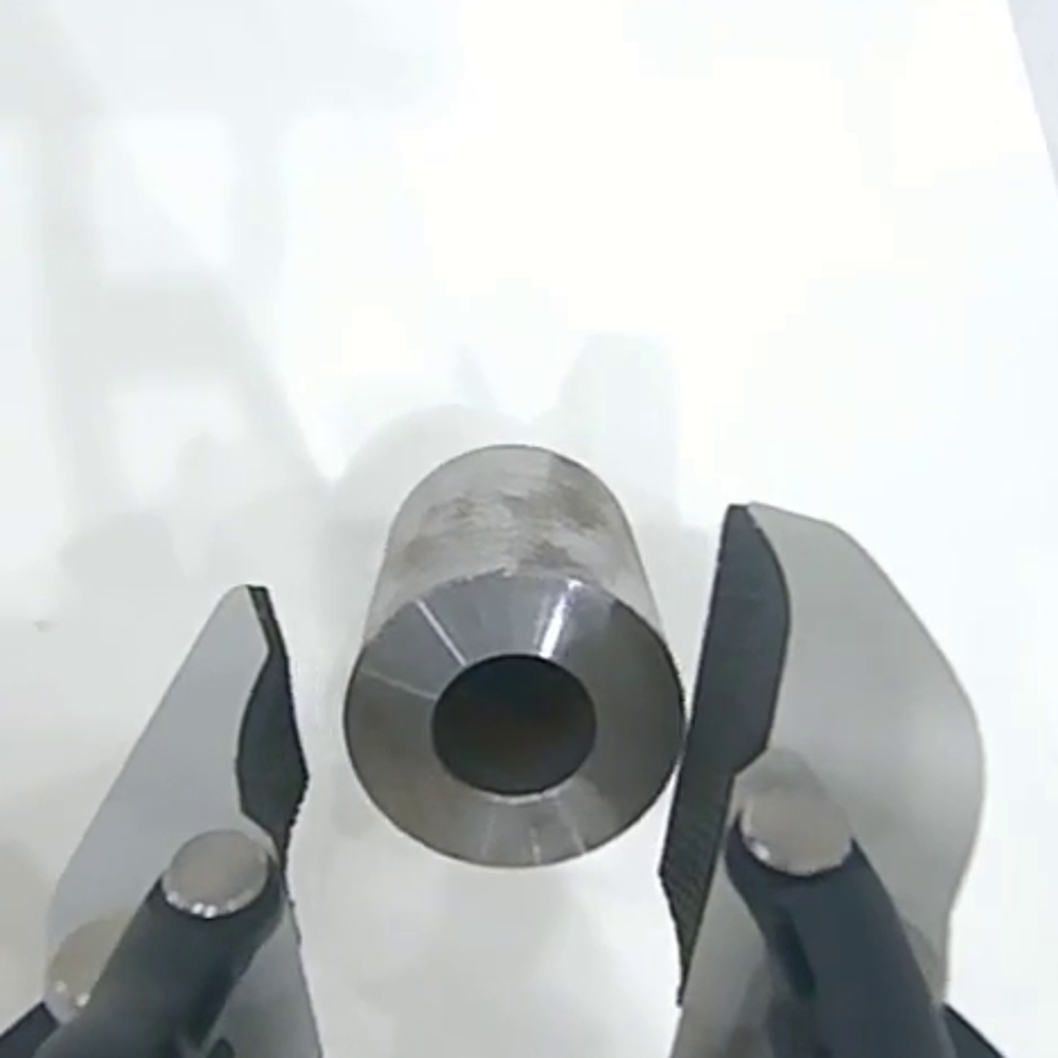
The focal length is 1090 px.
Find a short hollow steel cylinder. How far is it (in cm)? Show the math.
Pixel: (513, 713)
Opposite edges: (362, 655), (671, 655)
Span in pixels = 671 - 362 = 309 px
Physical span ≈ 3.0 cm
Distance from the camera = focal length · physical span / span in pixels = 1090 · 3.0 / 309 = 10.6 cm
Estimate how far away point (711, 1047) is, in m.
0.085
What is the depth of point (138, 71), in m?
0.139
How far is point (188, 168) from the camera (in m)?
0.144
